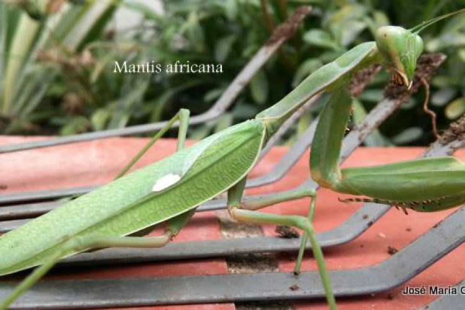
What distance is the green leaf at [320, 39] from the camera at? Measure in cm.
45
